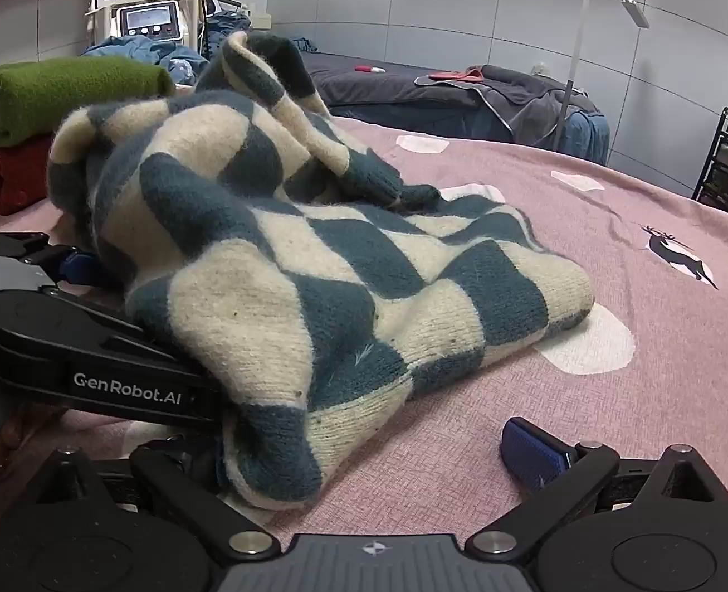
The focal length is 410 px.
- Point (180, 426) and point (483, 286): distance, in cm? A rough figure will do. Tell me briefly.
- Somewhere around 13 cm.
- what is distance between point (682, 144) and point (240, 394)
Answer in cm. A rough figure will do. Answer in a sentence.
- I'd say 150 cm.
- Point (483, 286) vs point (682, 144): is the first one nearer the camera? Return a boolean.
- True
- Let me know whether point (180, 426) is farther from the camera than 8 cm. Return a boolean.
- True
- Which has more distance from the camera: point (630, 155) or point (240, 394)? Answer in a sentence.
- It would be point (630, 155).
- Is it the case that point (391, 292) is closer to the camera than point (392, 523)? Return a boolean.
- False
